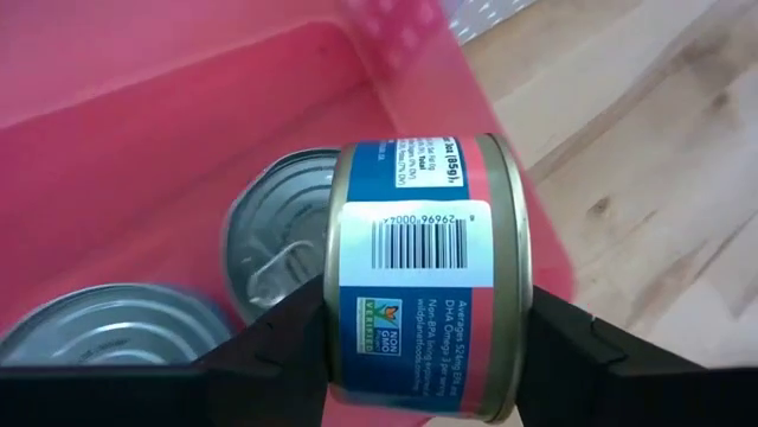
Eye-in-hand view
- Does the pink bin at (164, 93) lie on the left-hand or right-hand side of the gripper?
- Should be left.
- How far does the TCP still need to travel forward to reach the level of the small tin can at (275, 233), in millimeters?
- About 47 mm, forward only.
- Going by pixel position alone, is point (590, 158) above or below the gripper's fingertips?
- Point (590, 158) appears above the gripper's fingertips in the camera image.
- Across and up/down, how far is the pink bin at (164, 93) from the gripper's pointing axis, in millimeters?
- Go 112 mm to the left and 49 mm up.
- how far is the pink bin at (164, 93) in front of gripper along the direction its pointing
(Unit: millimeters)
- The pink bin at (164, 93): 90 mm.
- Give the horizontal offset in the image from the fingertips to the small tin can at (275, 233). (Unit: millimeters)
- Around 54 mm to the left.
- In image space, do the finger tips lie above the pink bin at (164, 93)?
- No.
